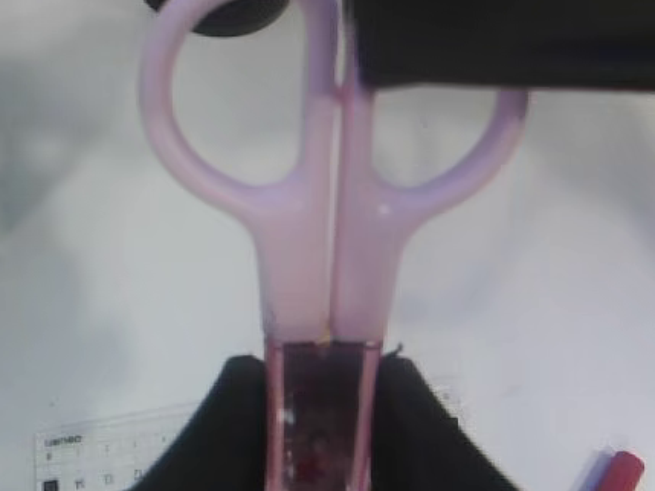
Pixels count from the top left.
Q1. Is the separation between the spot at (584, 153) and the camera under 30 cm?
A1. no

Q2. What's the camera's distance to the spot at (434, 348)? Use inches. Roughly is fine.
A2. It's roughly 13 in from the lens.

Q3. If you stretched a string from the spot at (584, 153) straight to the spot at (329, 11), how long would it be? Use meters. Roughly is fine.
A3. I'd say 0.30 m.

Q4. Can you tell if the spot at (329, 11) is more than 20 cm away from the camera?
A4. no

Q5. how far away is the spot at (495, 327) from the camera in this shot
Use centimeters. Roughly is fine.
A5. 33 cm, roughly.

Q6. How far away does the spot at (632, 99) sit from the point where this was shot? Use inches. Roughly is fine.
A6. That's 15 in.

